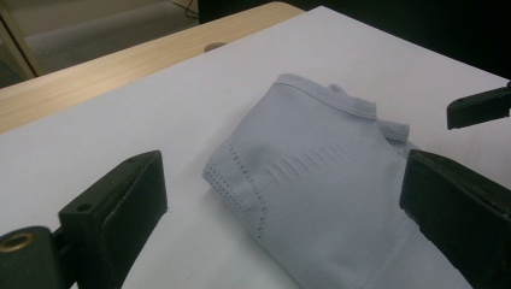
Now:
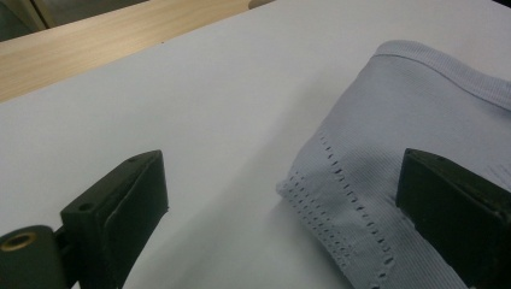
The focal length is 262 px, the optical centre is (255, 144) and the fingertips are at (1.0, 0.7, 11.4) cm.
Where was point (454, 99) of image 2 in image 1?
[314, 109]
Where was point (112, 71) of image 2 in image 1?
[92, 105]
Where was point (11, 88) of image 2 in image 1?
[12, 122]
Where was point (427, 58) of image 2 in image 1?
[300, 84]
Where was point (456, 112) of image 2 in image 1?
[314, 117]
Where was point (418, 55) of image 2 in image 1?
[295, 83]
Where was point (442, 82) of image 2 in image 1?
[308, 99]
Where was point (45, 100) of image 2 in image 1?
[40, 128]
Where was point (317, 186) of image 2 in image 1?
[224, 168]
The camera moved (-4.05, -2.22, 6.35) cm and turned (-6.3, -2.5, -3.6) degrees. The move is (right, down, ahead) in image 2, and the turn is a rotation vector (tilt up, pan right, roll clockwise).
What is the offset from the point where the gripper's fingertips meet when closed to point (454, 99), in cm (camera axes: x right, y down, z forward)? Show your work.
In image 1: (314, 109)
Lens distortion: small
With the camera's turn undone = (314, 109) rotated by (6.3, 2.5, 3.6) degrees = (331, 83)
Disparity in x = 331 - 454 = -123 px
Pixels from centre = 331 - 255 = 76 px
Depth = (focal length * move right - pixels from centre * move ahead) / disparity = (262 * (-4.05) - 76 * 6.35) / (-123) = (-1061.1 - 482.6) / (-123) = -1543.7 / (-123) = 12.6 cm
Right of the camera = (x - centre x) * depth / focal length = (454 - 255) * 12.6 / 262 = 9.6 cm
Down from the camera = (y - centre y) * depth / focal length = (99 - 144) * 12.6 / 262 = -2.2 cm
From the fingertips = (right, down, depth) - fingertips = (9.6, -2.2, 12.6) - (1.0, 0.7, 11.4) = (8.6, -2.9, 1.2) cm
If I closed now, would that point be between the fingertips? no
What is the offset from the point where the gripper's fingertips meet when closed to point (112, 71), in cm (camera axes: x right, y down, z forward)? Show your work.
In image 1: (92, 105)
Lens distortion: small
With the camera's turn undone = (92, 105) rotated by (6.3, 2.5, 3.6) degrees = (107, 66)
Disparity in x = 107 - 112 = -5 px, too small to triangulate
Depth ≈ 18.1 cm
Right of the camera = (x - centre x) * depth / focal length = (112 - 255) * 18.1 / 262 = -9.9 cm
Down from the camera = (y - centre y) * depth / focal length = (71 - 144) * 18.1 / 262 = -5.0 cm
From the fingertips = (right, down, depth) - fingertips = (-9.9, -5.0, 18.1) - (1.0, 0.7, 11.4) = (-10.9, -5.7, 6.7) cm
If I closed now, would that point be between the fingertips? no
